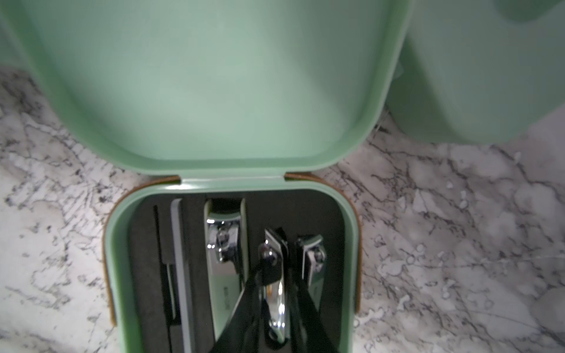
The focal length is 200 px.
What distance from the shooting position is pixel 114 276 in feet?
0.276

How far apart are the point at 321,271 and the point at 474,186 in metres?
0.097

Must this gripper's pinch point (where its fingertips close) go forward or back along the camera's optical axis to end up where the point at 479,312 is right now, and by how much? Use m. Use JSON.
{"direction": "forward", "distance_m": 0.026}

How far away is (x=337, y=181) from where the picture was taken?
103 mm

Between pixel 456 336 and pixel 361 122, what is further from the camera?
pixel 456 336

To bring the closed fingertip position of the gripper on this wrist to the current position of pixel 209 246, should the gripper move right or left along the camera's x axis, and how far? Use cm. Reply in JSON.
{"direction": "left", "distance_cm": 2.9}

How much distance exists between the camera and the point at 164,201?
0.085 metres

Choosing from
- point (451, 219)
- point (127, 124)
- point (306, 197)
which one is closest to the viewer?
point (127, 124)

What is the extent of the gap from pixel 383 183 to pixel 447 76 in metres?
0.050

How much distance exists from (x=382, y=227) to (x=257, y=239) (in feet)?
0.227

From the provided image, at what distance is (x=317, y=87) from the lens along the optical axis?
6.1cm

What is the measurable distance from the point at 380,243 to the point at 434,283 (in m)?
0.043

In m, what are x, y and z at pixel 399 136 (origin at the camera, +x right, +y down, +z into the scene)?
(0.064, -0.017, 0.102)

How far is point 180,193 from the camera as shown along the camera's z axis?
79mm

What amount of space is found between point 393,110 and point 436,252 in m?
0.081

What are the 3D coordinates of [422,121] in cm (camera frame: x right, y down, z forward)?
(6.2, -2.0, 8.3)

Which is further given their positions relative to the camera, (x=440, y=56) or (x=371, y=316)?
(x=371, y=316)

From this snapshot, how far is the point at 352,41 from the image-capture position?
2.17 inches

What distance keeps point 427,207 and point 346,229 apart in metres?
0.053

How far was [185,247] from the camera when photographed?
0.091m

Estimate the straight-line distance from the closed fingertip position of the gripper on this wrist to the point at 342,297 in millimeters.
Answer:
35

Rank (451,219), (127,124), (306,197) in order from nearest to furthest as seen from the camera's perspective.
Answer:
1. (127,124)
2. (306,197)
3. (451,219)

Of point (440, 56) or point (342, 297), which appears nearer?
point (440, 56)

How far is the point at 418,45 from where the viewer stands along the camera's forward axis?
0.069 meters

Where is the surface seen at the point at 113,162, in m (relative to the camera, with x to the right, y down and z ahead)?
(-0.056, -0.003, 0.068)

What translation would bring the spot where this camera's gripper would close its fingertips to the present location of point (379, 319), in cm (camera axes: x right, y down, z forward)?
(6.1, 3.1, 2.2)

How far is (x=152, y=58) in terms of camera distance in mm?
56
